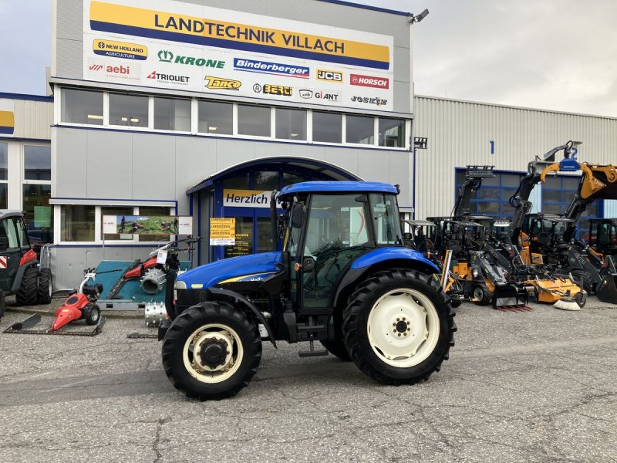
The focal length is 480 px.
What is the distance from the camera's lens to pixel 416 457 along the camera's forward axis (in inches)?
140

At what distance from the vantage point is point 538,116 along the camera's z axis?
2216 centimetres

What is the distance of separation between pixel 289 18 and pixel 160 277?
8922mm

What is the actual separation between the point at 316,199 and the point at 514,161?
18901 millimetres

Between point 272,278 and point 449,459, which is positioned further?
point 272,278

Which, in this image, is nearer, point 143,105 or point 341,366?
point 341,366

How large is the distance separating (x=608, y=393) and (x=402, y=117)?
1188 centimetres

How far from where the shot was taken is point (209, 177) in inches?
468

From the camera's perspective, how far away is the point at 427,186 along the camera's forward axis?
2011 centimetres

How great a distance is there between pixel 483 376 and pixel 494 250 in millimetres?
8248

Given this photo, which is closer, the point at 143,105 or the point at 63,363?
the point at 63,363

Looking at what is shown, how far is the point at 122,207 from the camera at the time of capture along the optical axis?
13.0 m

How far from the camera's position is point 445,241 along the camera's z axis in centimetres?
1354

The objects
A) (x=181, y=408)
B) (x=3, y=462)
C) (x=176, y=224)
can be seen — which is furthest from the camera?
(x=176, y=224)

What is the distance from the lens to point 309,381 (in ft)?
18.0

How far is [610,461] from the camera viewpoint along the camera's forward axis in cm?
354

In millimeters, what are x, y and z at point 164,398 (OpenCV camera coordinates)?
(-1472, 1709, 4883)

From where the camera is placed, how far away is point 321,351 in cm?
532

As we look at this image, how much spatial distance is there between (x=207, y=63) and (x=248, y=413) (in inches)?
449

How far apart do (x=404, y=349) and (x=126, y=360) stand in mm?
3743

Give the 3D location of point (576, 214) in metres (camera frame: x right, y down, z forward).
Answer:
(8.35, -0.52, 14.86)

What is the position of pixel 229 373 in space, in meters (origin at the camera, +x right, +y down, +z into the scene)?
(-0.80, 1.43, 4.82)

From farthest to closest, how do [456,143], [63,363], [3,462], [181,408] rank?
[456,143] → [63,363] → [181,408] → [3,462]
